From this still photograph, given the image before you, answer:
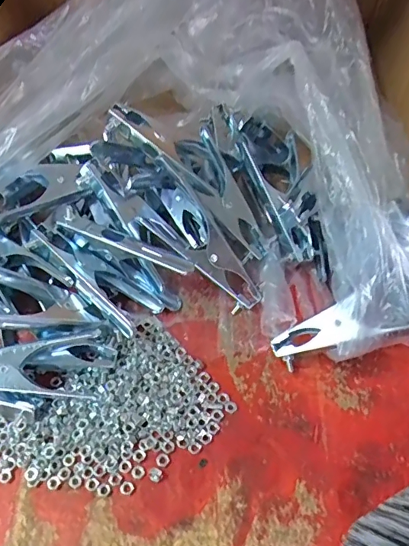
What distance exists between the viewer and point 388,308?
1.231ft

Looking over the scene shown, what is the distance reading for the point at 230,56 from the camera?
1.728ft

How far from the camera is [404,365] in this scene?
418 mm

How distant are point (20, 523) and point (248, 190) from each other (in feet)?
1.273

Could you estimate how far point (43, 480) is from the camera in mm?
351

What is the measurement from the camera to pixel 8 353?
0.363 metres

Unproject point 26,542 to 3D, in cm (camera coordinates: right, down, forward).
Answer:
(-13.8, 20.8, 32.8)

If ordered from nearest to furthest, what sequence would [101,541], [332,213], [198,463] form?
[101,541]
[198,463]
[332,213]

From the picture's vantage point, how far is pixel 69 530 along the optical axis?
13.10 inches

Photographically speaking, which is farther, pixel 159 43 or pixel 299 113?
pixel 159 43

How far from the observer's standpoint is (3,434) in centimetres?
37.2

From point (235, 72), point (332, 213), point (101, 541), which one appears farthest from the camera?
point (235, 72)

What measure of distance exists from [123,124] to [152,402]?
0.265 meters

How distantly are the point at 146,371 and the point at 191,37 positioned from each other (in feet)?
1.228

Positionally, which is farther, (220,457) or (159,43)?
(159,43)

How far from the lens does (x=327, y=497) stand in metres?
0.350

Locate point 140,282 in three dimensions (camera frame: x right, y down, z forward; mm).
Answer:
(-63, 11, 442)

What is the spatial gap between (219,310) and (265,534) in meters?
0.202

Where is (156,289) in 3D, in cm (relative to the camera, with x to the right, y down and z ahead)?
(-4.7, 1.8, 44.4)

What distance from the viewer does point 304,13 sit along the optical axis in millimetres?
462

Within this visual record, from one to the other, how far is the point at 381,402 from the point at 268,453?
0.110m

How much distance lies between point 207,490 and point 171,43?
17.75 inches

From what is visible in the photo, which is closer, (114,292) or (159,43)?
(114,292)
